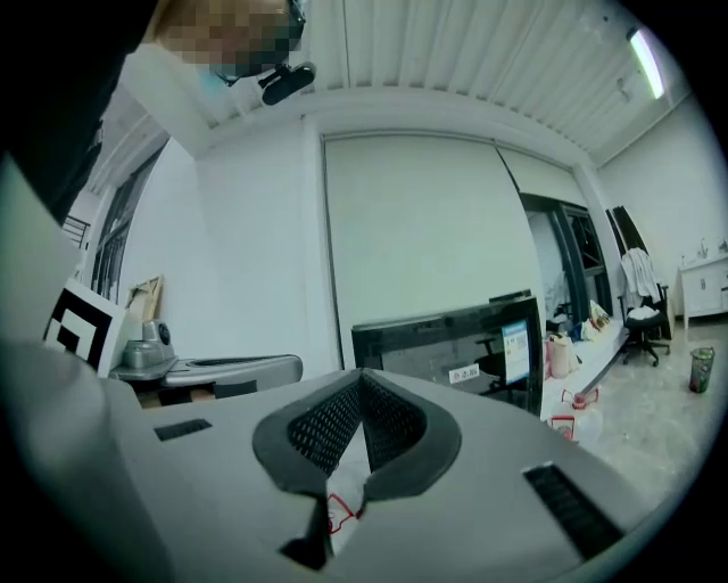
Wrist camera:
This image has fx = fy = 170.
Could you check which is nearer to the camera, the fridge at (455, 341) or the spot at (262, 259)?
The fridge at (455, 341).
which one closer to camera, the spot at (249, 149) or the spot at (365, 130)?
The spot at (249, 149).
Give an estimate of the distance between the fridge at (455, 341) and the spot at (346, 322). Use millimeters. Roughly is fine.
815 millimeters.
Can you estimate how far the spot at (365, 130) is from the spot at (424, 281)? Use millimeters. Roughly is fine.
1515 millimeters.
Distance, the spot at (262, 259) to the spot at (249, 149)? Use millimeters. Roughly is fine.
1109 millimeters.
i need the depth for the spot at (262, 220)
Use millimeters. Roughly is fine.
995 millimeters.
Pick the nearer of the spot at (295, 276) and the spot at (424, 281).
The spot at (295, 276).
